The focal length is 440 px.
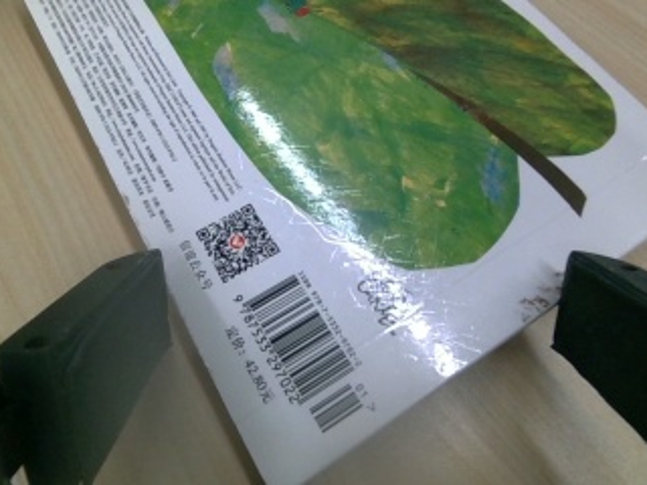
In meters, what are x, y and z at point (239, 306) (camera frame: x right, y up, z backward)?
(-0.017, -0.013, -0.090)

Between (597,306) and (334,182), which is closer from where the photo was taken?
(597,306)

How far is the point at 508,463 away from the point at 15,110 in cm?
16.6

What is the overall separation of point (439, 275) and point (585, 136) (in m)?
0.051

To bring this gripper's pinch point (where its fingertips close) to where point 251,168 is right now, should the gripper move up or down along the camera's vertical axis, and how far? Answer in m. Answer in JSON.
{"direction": "up", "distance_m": 0.024}

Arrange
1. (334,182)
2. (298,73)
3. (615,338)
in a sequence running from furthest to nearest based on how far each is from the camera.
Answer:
(298,73) > (334,182) > (615,338)

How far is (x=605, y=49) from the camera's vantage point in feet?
0.472

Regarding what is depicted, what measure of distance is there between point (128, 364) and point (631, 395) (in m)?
0.081

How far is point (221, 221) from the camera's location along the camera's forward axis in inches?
4.10

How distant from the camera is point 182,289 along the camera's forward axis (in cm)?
9.1

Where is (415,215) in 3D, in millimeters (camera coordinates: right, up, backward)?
(20, 6, -94)

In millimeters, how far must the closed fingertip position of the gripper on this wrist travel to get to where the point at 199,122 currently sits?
56

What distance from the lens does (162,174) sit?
0.110m

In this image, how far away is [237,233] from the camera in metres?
0.104

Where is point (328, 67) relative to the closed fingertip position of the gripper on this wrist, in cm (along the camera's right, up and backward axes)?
(-0.7, 5.4, -0.7)

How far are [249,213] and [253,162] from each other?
0.012 metres

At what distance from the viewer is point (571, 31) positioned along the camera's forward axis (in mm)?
147

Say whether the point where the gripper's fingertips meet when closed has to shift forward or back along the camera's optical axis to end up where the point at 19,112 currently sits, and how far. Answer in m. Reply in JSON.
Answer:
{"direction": "forward", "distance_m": 0.020}

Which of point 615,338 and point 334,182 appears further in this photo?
point 334,182

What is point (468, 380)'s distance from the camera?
0.103 m

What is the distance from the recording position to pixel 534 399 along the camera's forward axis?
101 millimetres

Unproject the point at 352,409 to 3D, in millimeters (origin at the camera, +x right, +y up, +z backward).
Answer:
(6, -34, -90)

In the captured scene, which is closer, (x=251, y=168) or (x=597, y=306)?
(x=597, y=306)

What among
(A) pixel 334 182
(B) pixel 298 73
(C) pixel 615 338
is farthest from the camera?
(B) pixel 298 73

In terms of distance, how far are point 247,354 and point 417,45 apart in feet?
0.313

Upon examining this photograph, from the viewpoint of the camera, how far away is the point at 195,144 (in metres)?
0.112

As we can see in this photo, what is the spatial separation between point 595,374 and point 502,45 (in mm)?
90
